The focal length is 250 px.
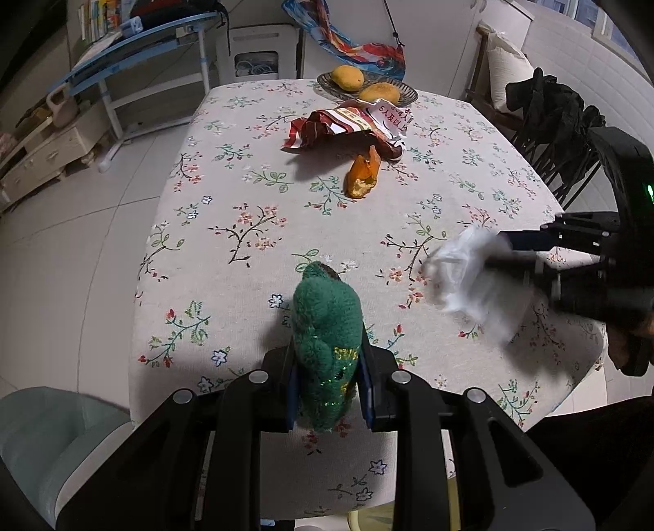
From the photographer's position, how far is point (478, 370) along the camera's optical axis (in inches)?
5.10

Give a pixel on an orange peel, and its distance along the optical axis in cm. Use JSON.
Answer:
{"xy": [362, 175], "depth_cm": 18.6}

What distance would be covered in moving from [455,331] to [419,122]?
283mm

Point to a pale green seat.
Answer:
(41,428)

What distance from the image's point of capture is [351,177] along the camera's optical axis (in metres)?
0.19

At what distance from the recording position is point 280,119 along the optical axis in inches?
9.91

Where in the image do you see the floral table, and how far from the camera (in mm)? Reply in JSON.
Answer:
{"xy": [245, 204], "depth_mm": 181}

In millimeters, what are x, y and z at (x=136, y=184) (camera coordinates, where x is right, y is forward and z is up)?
(-772, 777, 333)

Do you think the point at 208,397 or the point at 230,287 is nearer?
the point at 208,397

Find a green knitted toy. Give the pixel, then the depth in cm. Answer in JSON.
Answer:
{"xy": [327, 326], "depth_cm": 8.2}

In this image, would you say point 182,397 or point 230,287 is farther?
point 230,287

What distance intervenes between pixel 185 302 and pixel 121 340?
610 millimetres

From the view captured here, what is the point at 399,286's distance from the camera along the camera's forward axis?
15.8 centimetres

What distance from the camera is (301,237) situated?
0.556ft

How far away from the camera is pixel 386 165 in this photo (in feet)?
0.74

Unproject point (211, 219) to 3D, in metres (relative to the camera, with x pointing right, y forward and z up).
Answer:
(-0.084, 0.170, 0.034)

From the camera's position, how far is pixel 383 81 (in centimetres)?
34.0

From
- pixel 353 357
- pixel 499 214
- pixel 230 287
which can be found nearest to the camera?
pixel 353 357

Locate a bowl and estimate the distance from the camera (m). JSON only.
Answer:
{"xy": [404, 88], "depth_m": 0.320}

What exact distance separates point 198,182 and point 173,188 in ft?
0.08

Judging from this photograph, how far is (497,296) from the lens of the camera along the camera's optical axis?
0.16 meters

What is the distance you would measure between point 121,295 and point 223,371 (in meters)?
0.69

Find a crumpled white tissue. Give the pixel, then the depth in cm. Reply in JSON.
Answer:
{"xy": [462, 278], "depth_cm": 16.5}
